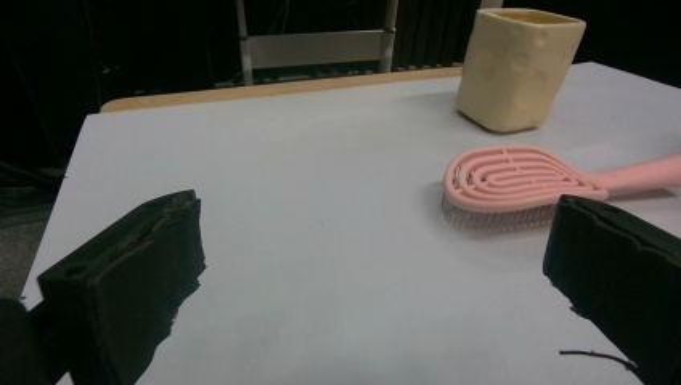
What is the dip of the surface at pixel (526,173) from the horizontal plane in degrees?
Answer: 7
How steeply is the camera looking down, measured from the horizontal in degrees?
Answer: 37
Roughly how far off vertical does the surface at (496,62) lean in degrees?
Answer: 0
